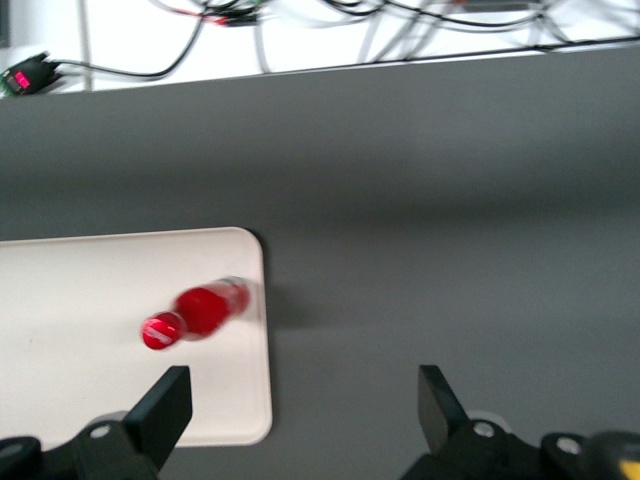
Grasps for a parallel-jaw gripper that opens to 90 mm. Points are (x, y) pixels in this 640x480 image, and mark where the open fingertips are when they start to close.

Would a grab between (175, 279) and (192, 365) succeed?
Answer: Yes

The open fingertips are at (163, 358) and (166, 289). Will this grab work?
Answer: Yes

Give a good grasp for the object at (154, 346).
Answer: [[171, 293], [198, 345]]

